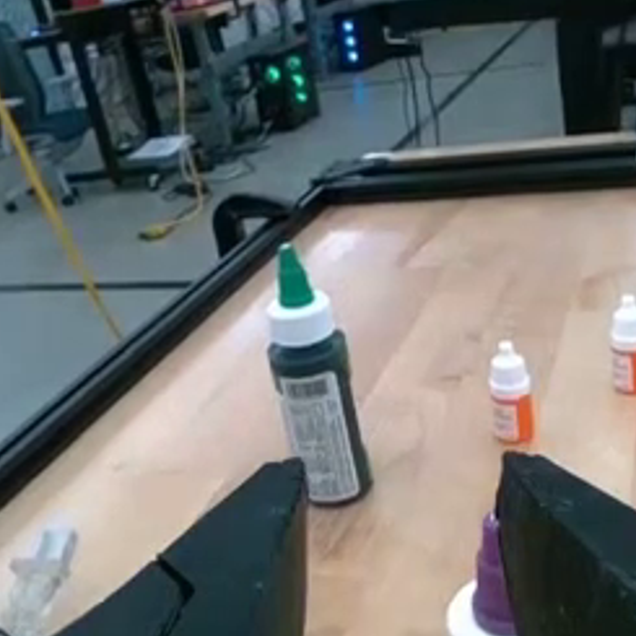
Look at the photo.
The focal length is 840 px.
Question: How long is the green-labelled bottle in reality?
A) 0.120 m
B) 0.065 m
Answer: A

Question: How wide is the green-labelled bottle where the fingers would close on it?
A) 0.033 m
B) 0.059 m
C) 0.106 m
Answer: A

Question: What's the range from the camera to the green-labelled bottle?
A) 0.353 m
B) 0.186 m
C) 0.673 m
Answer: A

